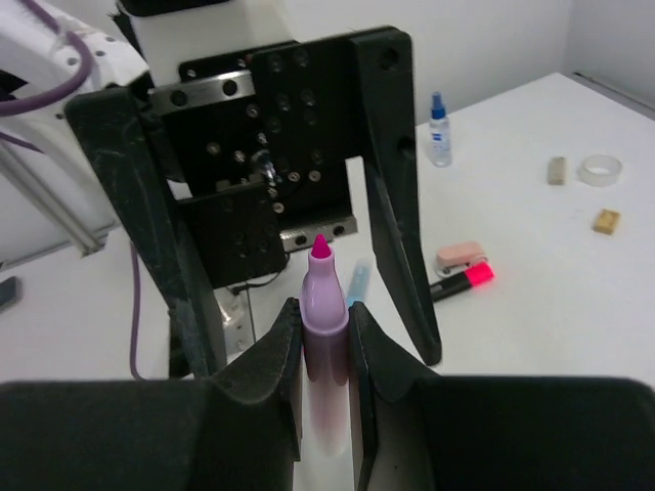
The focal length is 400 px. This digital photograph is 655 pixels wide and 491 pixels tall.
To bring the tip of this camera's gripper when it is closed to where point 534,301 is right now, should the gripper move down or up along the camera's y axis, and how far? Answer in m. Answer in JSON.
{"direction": "down", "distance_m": 0.040}

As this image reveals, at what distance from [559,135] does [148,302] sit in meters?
0.729

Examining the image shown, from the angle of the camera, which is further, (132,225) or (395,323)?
(395,323)

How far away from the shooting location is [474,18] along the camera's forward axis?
78.3cm

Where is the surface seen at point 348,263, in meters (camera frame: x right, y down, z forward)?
(0.023, 0.022, 0.594)

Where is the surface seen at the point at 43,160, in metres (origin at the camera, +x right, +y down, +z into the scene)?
(-0.489, -0.149, 0.673)

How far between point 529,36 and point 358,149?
86.7cm

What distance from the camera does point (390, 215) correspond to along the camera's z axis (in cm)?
15.5

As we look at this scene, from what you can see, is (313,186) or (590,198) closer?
(313,186)

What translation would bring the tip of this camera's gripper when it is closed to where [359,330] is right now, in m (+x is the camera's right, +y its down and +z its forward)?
(0.009, -0.001, -0.038)

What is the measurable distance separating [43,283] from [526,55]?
1.085m

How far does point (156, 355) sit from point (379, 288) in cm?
32.9

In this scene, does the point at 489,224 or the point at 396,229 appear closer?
the point at 396,229

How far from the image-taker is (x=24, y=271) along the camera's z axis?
2.617 feet

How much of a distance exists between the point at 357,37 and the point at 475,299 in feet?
1.357

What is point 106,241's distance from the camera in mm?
792

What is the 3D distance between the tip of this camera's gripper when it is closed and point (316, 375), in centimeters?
2.5

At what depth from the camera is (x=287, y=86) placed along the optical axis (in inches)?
6.19

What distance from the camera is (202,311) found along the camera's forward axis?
14.2 cm

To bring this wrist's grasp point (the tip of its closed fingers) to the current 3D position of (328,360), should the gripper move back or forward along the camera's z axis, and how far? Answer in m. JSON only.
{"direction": "back", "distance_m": 0.022}

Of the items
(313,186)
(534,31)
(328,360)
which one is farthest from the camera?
(534,31)

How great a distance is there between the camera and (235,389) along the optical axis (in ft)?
0.238

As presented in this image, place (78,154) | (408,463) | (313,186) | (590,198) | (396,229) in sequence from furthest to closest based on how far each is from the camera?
(590,198) > (78,154) > (313,186) > (396,229) > (408,463)

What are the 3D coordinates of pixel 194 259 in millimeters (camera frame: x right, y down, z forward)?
(-53, 4, 154)

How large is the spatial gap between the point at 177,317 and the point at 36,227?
34.37 inches

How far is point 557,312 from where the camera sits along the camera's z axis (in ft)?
1.505

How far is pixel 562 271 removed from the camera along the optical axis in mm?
494
